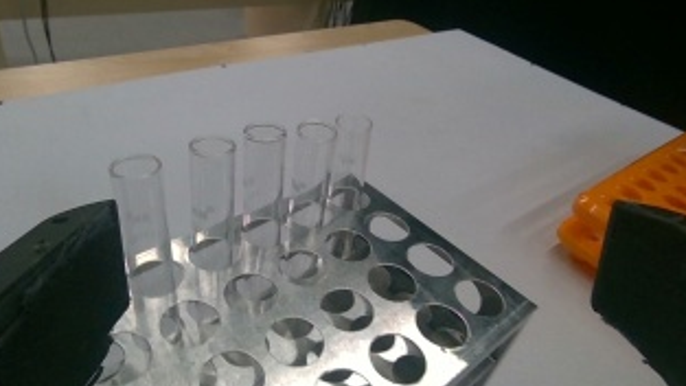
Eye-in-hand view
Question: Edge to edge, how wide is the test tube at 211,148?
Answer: Best guess: 14 mm.

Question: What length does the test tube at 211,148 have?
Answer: Probably 47 mm.

